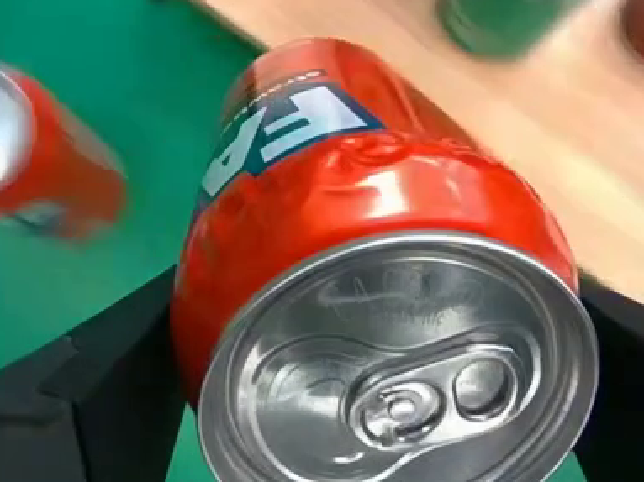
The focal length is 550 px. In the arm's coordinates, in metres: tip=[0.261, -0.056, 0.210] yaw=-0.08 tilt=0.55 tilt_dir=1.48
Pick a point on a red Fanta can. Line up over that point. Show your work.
Red Fanta can: at (379, 288)
Spot straight below the gripper: (378, 290)
Offset right in the image ≈ -0.004 m
Offset up in the image ≈ 0.000 m
Image right, in the arm's axes = (cos(yaw), sin(yaw)) = (cos(-0.08), sin(-0.08)) = (0.997, -0.080)
Image up, in the arm's axes = (-sin(yaw), cos(yaw)) = (0.080, 0.997)
Move = offset right * image right + offset up * image up = -0.004 * (0.997, -0.080) + 0.000 * (0.080, 0.997) = (-0.004, 0.000) m
Goal = tip + move = (0.261, -0.056) + (-0.004, 0.000) = (0.257, -0.056) m
Distance to move = sqrt((-0.004)^2 + 0.000^2) = 0.004 m
Lined up before moving (within 0.02 m)? 0.004 < 0.02, so yes
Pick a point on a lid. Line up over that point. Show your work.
Lid: at (404, 380)
Spot straight below the gripper: (378, 290)
Offset right in the image ≈ 0.000 m
Offset up in the image ≈ -0.012 m
Image right, in the arm's axes = (cos(yaw), sin(yaw)) = (cos(-0.08), sin(-0.08)) = (0.997, -0.080)
Image up, in the arm's axes = (-sin(yaw), cos(yaw)) = (0.080, 0.997)
Move = offset right * image right + offset up * image up = 0.000 * (0.997, -0.080) + (-0.012) * (0.080, 0.997) = (-0.001, -0.012) m
Goal = tip + move = (0.261, -0.056) + (-0.001, -0.012) = (0.260, -0.068) m
Distance to move = sqrt((-0.001)^2 + (-0.012)^2) = 0.012 m
Lined up before moving (within 0.02 m)? 0.012 < 0.02, so yes
